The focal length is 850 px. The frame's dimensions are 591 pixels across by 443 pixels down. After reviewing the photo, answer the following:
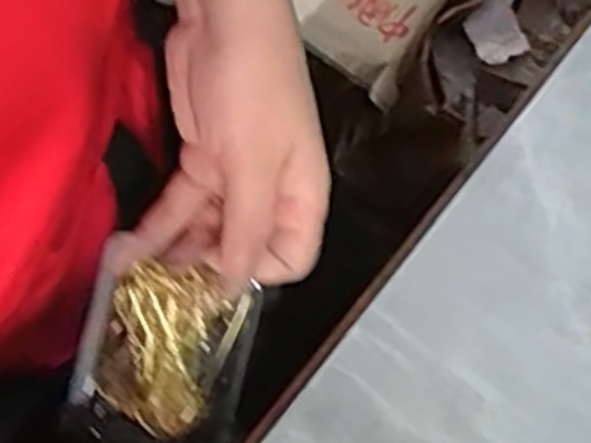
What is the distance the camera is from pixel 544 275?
1.097 feet

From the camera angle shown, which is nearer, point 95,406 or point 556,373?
point 556,373

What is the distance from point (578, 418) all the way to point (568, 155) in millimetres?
104

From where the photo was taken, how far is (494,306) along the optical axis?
332mm

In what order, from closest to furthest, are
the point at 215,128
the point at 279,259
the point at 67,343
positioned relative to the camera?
the point at 215,128 < the point at 279,259 < the point at 67,343

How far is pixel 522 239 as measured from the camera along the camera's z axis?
33.5 centimetres

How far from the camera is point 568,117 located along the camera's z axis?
0.347 metres

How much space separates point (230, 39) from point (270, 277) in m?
0.102

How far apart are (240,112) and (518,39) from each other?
1.339 feet

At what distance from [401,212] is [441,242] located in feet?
1.197

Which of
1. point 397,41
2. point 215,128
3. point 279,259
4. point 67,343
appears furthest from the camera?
point 397,41

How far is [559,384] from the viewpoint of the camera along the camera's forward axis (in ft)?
1.079

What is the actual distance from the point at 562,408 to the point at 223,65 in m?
0.184

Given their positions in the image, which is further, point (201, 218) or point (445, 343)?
point (201, 218)

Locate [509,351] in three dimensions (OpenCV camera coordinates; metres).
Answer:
(0.082, 0.050, 0.330)

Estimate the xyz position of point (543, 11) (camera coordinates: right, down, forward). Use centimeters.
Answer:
(20.3, -17.3, 69.5)

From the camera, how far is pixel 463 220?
334mm

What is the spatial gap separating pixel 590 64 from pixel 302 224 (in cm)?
13.7

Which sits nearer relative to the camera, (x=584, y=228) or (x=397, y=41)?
(x=584, y=228)

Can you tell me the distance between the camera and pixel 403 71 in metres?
0.657

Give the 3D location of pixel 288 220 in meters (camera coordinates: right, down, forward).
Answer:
(-0.003, -0.001, 0.345)

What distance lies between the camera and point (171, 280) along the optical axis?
355mm

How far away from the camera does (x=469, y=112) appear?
2.262 feet
